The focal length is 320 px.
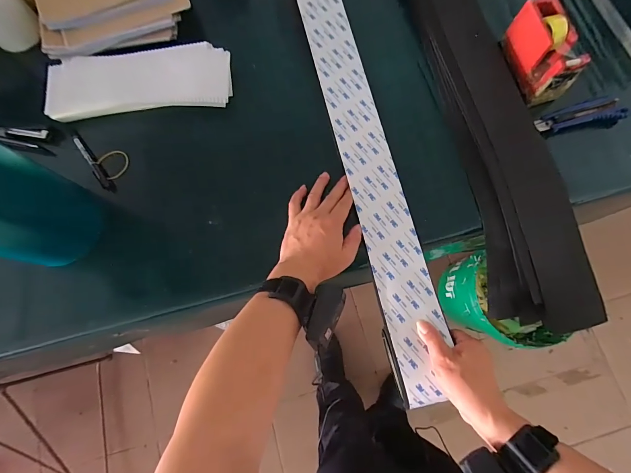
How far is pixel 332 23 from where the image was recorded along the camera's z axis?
1.789 ft

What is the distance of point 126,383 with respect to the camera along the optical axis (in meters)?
1.165

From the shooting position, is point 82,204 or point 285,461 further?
point 285,461

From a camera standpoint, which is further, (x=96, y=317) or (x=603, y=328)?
(x=603, y=328)

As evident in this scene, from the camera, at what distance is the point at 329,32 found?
0.542m

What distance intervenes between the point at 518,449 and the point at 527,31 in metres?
0.562

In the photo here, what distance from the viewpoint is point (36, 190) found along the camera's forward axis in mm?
423

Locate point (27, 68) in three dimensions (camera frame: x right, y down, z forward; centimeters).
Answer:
(-53.9, -31.7, 60.7)

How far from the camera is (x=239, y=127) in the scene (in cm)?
53.0

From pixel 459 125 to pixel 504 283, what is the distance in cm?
25.2

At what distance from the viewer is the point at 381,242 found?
46.5cm

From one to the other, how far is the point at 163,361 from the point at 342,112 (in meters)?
1.121

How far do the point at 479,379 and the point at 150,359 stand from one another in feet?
3.757

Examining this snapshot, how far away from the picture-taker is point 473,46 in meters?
0.505

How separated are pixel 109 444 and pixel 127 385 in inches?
7.82

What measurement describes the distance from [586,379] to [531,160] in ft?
3.486

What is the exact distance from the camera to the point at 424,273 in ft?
1.491

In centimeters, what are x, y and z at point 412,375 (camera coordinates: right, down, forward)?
(12.8, 18.2, 42.3)

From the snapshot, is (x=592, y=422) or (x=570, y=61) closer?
(x=570, y=61)

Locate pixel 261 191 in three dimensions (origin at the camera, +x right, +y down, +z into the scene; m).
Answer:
(-0.089, -0.076, 0.534)

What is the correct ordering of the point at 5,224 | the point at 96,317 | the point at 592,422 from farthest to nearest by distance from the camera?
the point at 592,422, the point at 96,317, the point at 5,224

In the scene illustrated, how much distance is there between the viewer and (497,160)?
18.04 inches

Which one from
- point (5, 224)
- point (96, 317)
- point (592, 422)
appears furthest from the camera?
point (592, 422)
